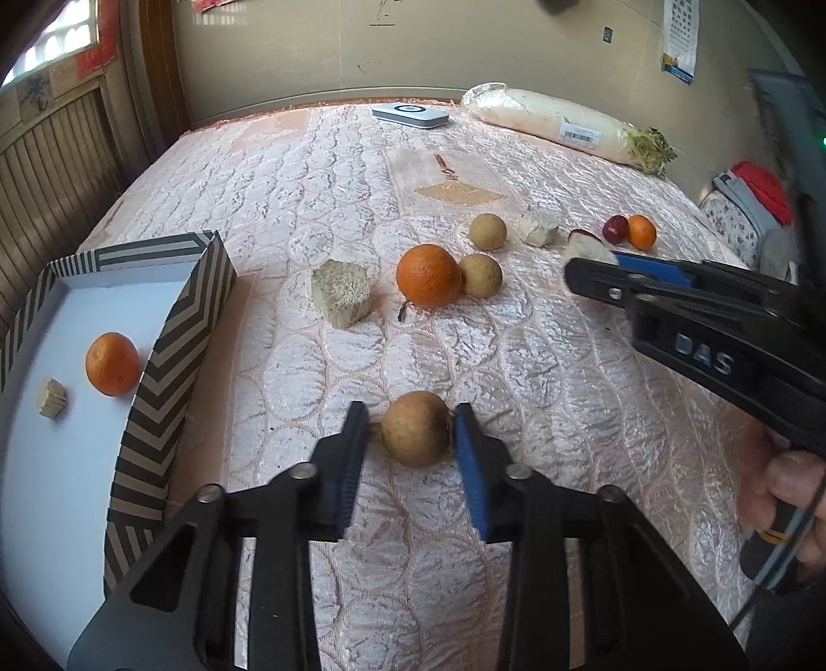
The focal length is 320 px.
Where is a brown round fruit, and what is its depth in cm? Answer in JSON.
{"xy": [416, 428], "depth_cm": 10.7}
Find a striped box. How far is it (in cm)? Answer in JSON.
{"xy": [171, 355], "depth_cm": 10.7}
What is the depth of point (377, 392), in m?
0.135
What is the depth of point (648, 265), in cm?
13.0
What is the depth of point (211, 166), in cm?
27.9
